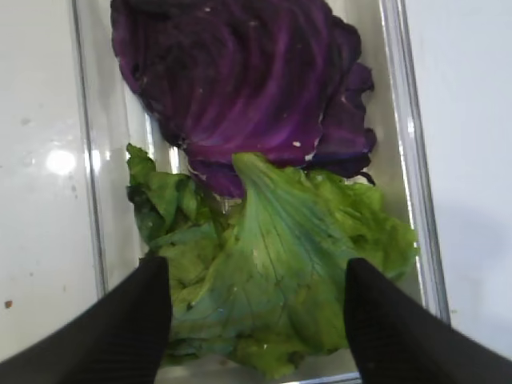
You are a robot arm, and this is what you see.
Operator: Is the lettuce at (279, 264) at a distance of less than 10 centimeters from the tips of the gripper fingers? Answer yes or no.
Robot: Yes.
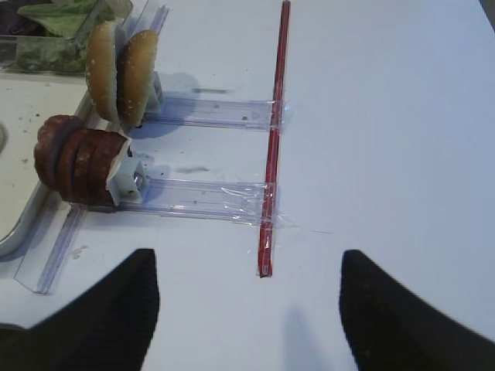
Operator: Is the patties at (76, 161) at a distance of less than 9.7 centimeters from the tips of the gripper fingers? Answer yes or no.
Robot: No.
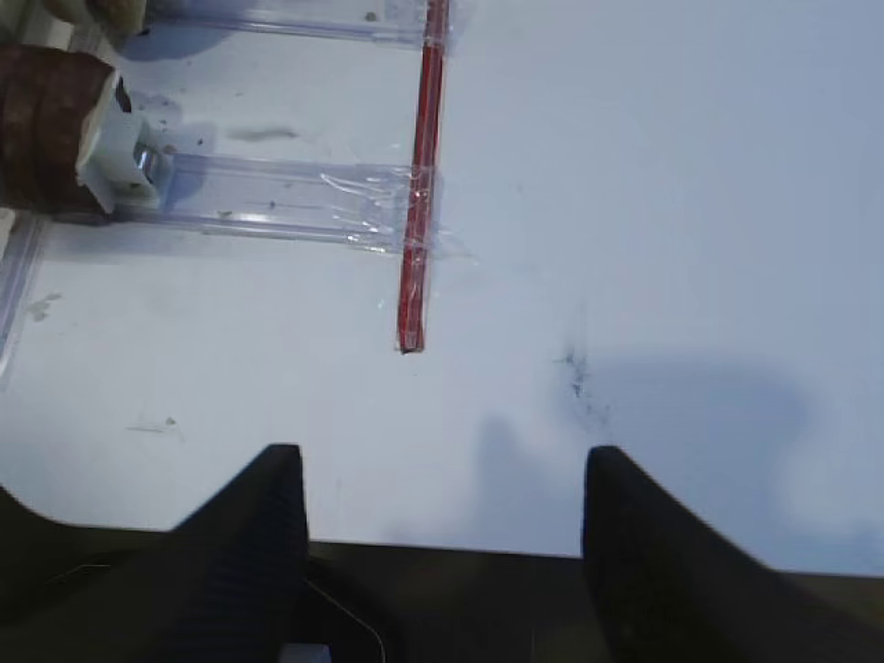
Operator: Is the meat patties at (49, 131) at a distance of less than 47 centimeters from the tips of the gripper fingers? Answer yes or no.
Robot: Yes.
